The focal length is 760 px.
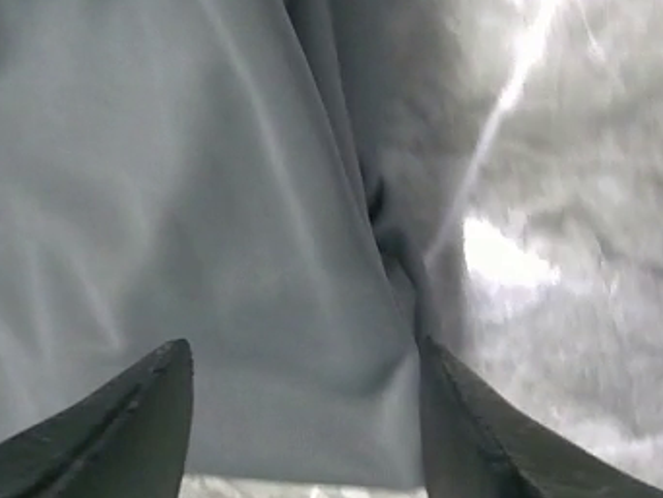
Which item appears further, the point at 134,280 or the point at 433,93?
the point at 134,280

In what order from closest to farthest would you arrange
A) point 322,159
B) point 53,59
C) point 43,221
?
point 322,159, point 53,59, point 43,221

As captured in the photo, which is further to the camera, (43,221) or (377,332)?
(43,221)

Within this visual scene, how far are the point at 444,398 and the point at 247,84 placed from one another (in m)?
0.09

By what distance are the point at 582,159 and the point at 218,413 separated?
0.12 metres

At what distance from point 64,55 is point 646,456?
18.2 centimetres

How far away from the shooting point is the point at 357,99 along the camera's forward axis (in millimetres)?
199

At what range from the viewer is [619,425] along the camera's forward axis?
0.621 feet

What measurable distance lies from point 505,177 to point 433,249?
2.8 centimetres

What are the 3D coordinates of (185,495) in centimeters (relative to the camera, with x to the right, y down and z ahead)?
(-5.4, 9.1, 27.8)

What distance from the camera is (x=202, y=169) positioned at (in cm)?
19.0

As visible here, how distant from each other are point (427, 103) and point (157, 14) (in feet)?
0.22

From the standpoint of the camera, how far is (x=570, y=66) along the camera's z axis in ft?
0.56

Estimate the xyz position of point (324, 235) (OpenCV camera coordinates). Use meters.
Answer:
(-0.002, -0.003, 0.184)

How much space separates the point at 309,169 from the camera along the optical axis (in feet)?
0.59

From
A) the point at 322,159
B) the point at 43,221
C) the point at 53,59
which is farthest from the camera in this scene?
the point at 43,221

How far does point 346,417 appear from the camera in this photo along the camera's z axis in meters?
0.21

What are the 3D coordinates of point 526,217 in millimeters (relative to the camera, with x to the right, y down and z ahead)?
(47, -8, 186)

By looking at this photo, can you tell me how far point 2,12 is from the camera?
0.681 ft

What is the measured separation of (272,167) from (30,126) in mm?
84

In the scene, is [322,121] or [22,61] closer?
[322,121]

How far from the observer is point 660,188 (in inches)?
6.66

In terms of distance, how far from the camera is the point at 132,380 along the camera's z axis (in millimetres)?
119
